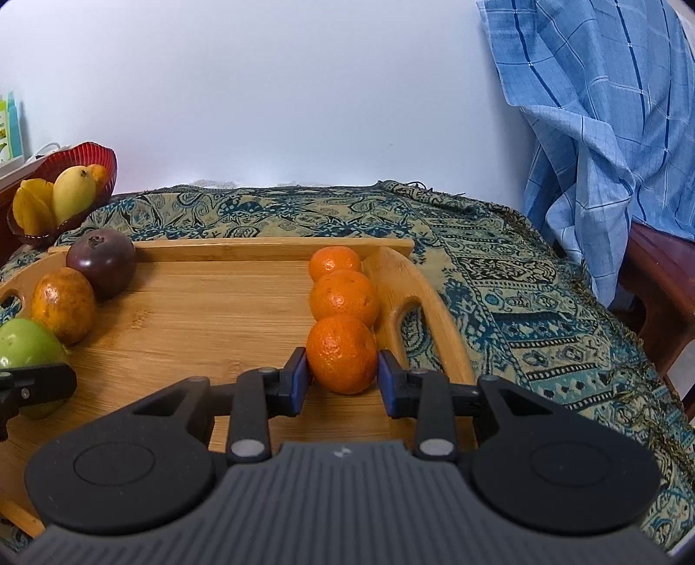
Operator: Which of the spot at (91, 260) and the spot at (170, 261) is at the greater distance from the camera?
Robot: The spot at (170, 261).
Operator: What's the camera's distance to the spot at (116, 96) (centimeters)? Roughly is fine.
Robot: 46 cm.
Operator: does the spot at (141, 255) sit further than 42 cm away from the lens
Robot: No.
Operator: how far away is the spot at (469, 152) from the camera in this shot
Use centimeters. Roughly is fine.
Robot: 56 cm.
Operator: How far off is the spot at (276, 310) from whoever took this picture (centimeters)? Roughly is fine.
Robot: 22 cm.
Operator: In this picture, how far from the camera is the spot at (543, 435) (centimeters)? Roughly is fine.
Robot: 5 cm.
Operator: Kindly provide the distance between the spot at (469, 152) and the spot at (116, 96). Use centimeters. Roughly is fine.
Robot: 73 cm.
